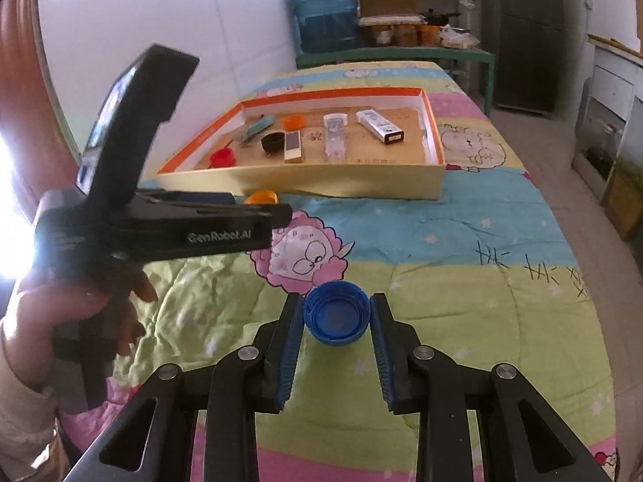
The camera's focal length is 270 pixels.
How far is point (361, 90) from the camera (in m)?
0.37
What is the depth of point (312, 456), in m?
0.10
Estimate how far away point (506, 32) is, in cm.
126.0
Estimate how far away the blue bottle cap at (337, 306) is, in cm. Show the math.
True span ≈ 3.0 cm
Edges: (337, 280), (337, 345)
Span in the image = 345 − 280 = 65 px
Distance = focal length × true span / span in the image = 270 × 3.0 / 65 = 12.5 cm
